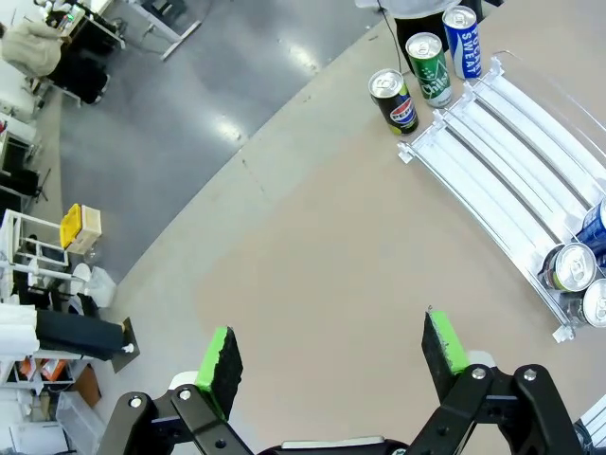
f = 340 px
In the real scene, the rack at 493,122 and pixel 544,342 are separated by 0.34 m, point to point.
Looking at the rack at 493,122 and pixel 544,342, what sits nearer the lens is pixel 544,342.
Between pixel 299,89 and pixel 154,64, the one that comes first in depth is pixel 299,89.
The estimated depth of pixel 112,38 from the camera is 3.06 m.
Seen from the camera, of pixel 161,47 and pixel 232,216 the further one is pixel 161,47.
